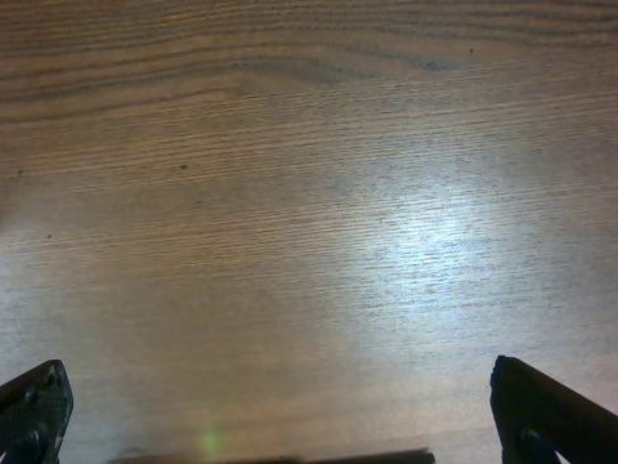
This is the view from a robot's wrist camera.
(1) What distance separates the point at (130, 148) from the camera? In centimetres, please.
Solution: 20.3 cm
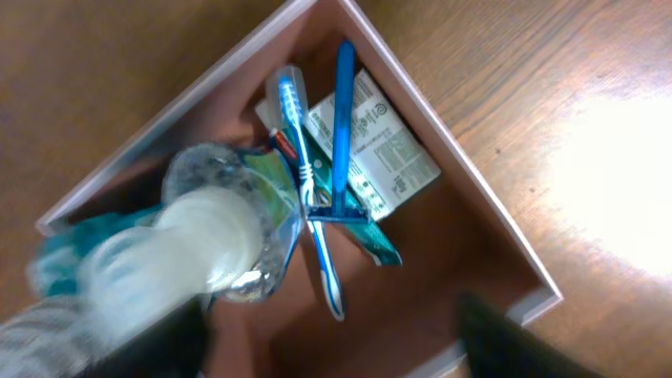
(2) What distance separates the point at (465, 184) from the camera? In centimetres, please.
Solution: 19.3 cm
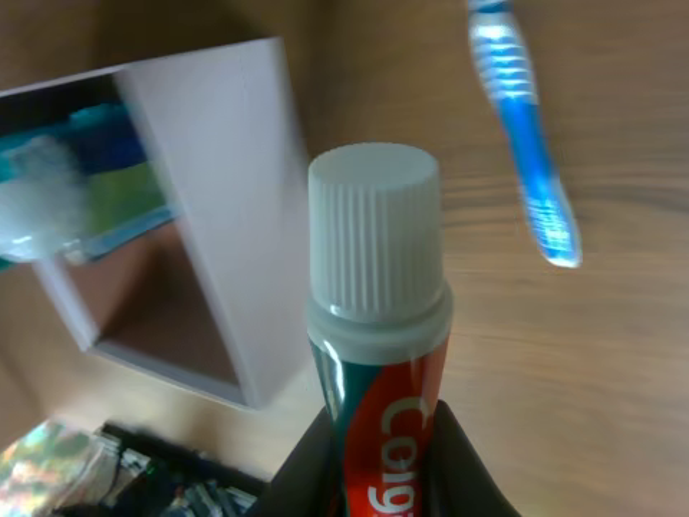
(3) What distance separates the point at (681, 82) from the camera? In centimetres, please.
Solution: 16.3 cm
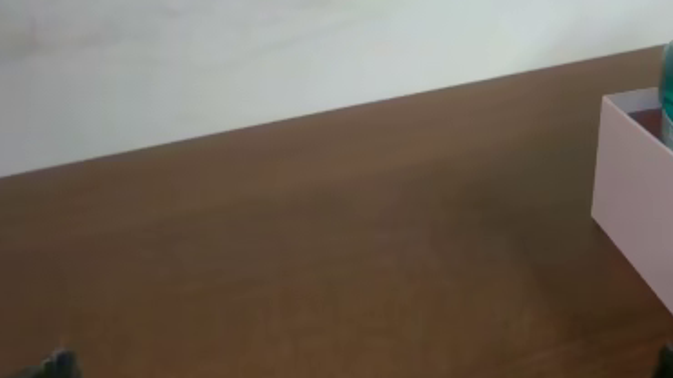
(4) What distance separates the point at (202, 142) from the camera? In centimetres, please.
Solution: 61.7 cm
